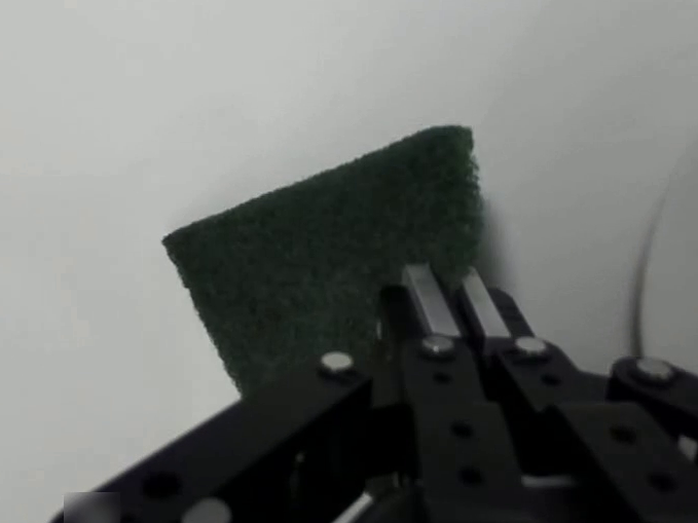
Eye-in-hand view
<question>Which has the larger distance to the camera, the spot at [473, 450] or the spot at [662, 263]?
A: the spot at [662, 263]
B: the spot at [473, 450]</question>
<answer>A: the spot at [662, 263]</answer>
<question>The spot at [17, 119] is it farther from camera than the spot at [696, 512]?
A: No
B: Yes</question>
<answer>B: Yes</answer>
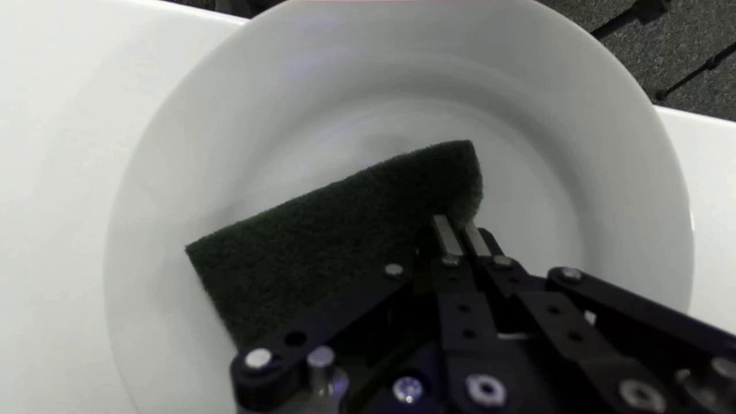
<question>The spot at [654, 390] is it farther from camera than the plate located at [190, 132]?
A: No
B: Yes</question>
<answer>A: No</answer>
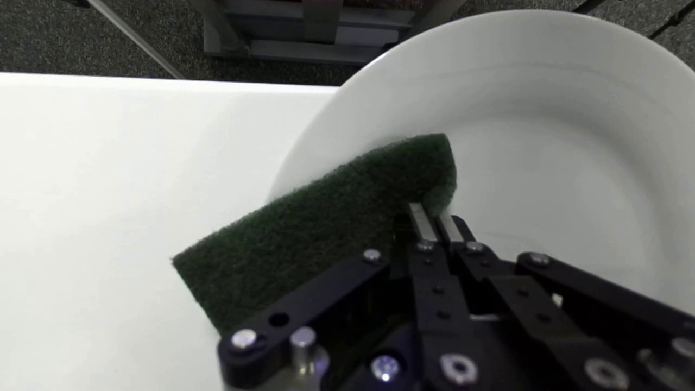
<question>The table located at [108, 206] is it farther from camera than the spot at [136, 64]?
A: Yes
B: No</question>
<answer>B: No</answer>
